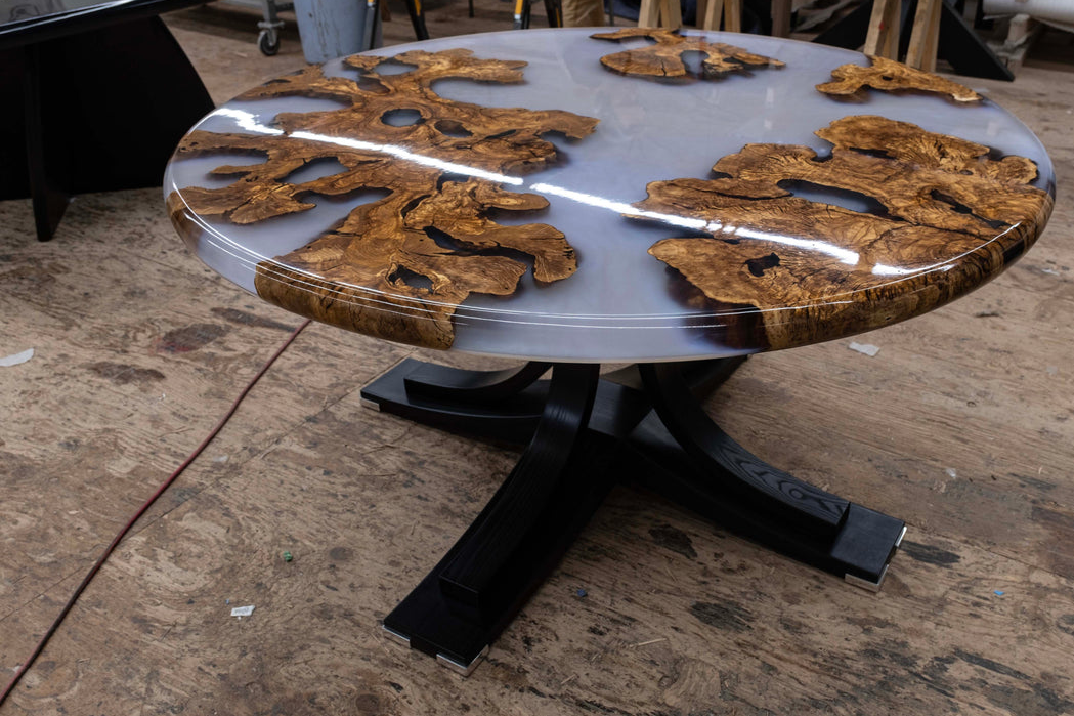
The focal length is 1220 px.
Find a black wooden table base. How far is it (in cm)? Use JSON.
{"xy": [586, 470], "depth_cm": 232.6}
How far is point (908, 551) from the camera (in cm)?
227.1
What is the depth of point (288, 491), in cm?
243.4
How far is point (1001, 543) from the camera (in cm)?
229.0
